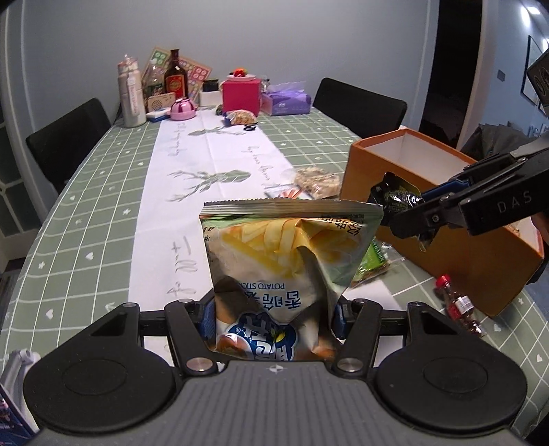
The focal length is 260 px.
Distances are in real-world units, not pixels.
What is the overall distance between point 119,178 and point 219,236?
0.477 m

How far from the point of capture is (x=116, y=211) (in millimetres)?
374

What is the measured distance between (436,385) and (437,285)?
282 millimetres

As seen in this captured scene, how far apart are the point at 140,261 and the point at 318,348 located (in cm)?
27.0

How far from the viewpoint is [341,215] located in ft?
0.337

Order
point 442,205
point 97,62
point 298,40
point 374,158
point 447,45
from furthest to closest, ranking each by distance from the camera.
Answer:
point 447,45, point 298,40, point 97,62, point 374,158, point 442,205

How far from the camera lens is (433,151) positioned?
0.408 meters

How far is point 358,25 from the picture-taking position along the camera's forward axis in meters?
0.886

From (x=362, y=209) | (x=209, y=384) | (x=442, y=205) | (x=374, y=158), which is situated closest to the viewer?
(x=209, y=384)

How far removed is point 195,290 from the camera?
271 millimetres

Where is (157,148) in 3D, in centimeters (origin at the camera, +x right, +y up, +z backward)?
(-29.9, 20.6, -57.6)

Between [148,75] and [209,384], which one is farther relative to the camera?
[148,75]

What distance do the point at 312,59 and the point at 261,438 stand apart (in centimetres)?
124.6

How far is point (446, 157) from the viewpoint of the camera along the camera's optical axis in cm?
39.2

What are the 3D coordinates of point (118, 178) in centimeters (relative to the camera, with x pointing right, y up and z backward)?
(-33.0, 10.8, -46.0)

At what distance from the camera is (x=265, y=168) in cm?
49.4

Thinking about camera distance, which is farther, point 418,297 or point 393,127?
point 393,127

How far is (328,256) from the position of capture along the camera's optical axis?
10.4cm

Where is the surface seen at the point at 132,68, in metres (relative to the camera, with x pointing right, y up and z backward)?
(-0.458, 0.517, -0.606)

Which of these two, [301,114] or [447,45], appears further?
[447,45]

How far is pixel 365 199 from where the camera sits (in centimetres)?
34.1

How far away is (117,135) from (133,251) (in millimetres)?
596

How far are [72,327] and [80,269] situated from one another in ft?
0.303
